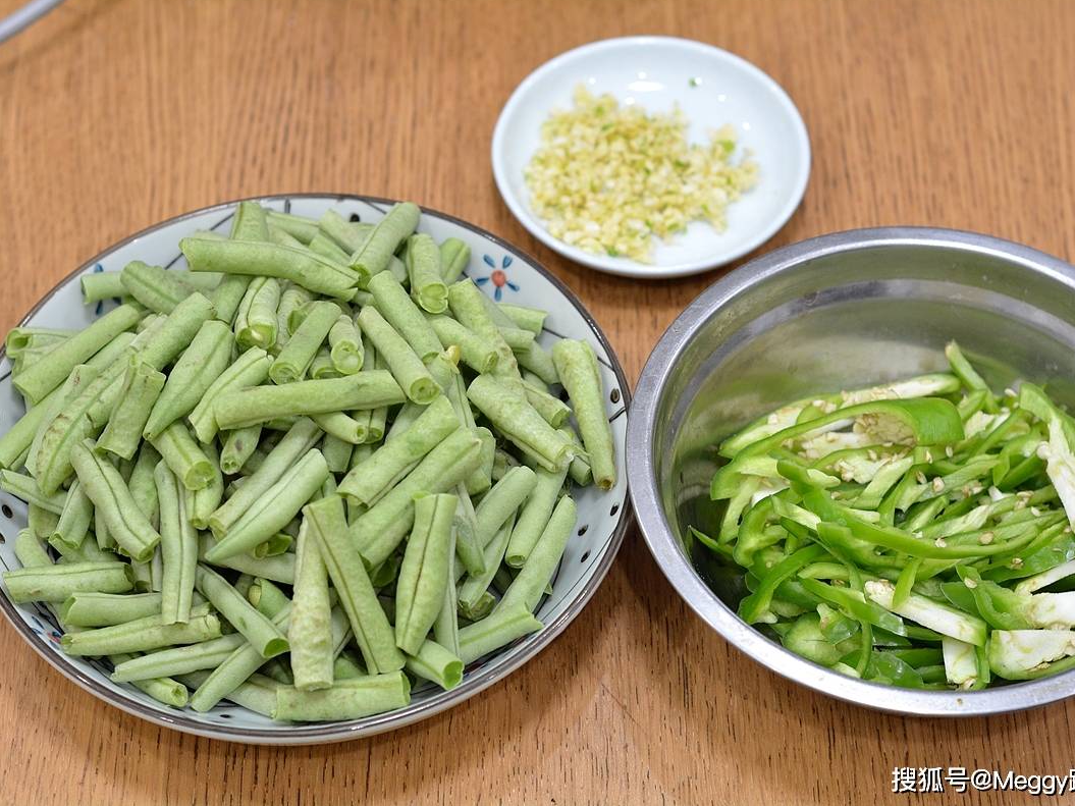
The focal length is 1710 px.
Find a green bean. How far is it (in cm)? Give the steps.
Position in the image: (306, 398)
Edges: (215, 411), (398, 386)
Size in the image = √((398 − 215)² + (411 − 386)²) = 185 px
Physical size ≈ 5.0 cm
Depth = focal length × physical size / size in the image = 1710 × 5.0 / 185 = 46.2 cm
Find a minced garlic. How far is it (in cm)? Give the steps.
Position in the image: (630, 176)
Edges: (525, 171), (755, 181)
Size in the image = √((755 − 525)² + (181 − 171)²) = 230 px
Physical size ≈ 7.9 cm
Depth = focal length × physical size / size in the image = 1710 × 7.9 / 230 = 58.7 cm
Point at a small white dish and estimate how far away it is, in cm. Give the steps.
Position in the image: (704, 109)
Edges: (504, 109), (807, 168)
Size in the image = √((807 − 504)² + (168 − 109)²) = 309 px
Physical size ≈ 11.0 cm
Depth = focal length × physical size / size in the image = 1710 × 11.0 / 309 = 60.9 cm
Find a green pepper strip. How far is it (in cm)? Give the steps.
Position in the image: (905, 410)
Edges: (734, 459), (957, 415)
Size in the image = √((957 − 734)² + (459 − 415)²) = 227 px
Physical size ≈ 6.6 cm
Depth = focal length × physical size / size in the image = 1710 × 6.6 / 227 = 49.7 cm
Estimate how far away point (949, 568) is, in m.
0.471
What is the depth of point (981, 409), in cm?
51.4
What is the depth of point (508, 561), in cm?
47.1
